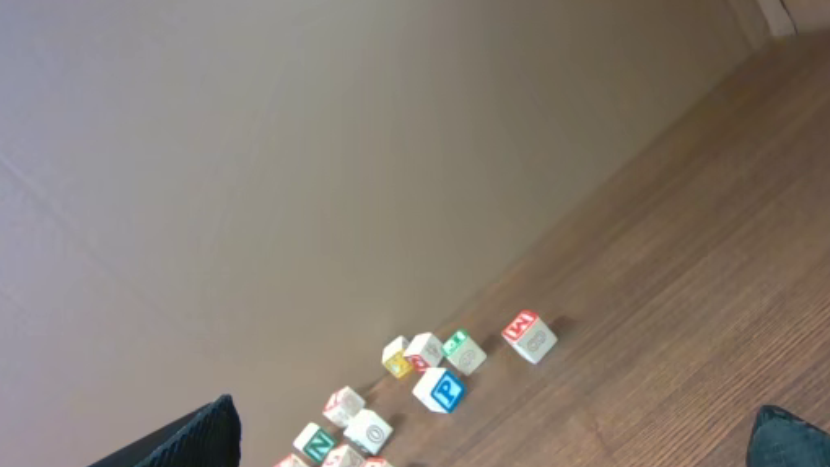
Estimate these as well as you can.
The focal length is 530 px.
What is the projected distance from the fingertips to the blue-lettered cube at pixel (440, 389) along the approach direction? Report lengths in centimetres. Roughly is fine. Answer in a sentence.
The approach depth from the fingertips to the blue-lettered cube at pixel (440, 389) is about 31cm.

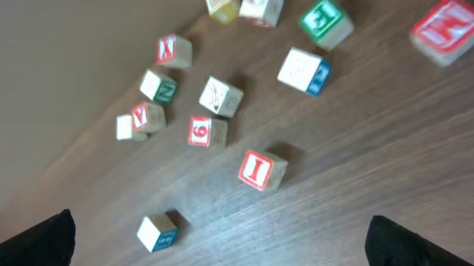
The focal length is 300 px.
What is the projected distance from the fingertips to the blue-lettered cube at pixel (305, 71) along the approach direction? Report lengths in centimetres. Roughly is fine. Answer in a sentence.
The approach depth from the fingertips to the blue-lettered cube at pixel (305, 71) is about 19cm.

